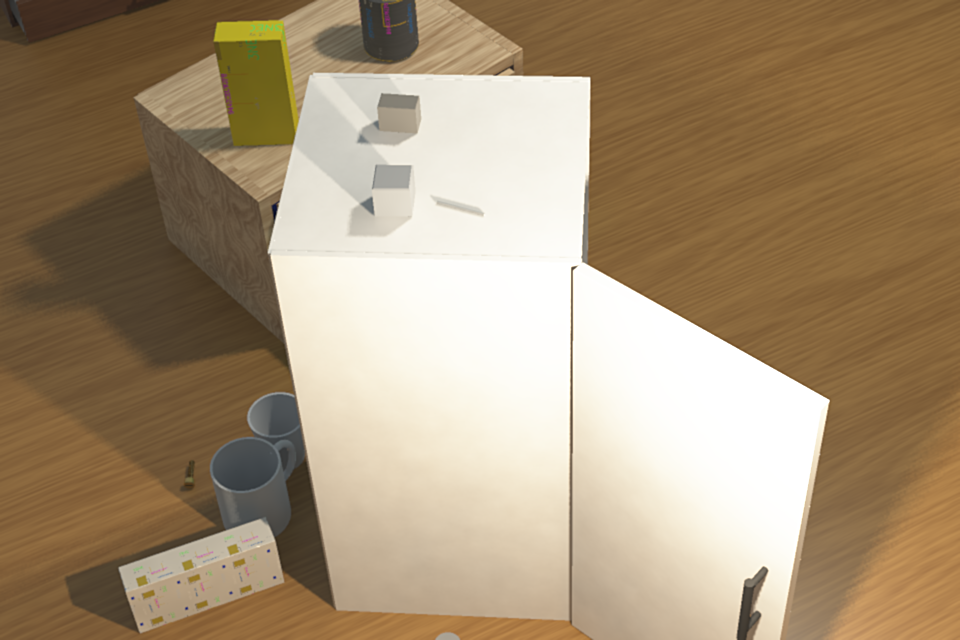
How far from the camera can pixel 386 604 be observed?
2033mm

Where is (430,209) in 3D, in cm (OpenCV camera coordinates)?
(-5.0, -11.1, 163.3)

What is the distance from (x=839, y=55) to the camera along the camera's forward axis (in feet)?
9.133

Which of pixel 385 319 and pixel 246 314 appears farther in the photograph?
pixel 246 314

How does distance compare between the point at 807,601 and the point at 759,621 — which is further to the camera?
the point at 807,601

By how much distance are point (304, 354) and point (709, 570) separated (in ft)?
1.594

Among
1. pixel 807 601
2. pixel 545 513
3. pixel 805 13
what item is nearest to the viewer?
pixel 545 513

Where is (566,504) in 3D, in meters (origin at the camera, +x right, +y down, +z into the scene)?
(0.099, 0.211, 1.854)

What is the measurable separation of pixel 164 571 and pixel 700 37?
139.6cm

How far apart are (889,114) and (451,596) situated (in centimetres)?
118.6

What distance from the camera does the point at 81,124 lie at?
8.974ft

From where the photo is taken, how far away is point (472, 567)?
6.430ft

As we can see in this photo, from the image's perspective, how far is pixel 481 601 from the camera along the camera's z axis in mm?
2012

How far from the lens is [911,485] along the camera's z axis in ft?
7.057

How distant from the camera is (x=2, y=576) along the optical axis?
6.913 feet

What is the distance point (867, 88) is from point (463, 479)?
4.090 feet

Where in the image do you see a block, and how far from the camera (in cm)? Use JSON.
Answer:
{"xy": [399, 113], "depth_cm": 169.7}

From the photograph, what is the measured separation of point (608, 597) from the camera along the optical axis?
1.912 meters
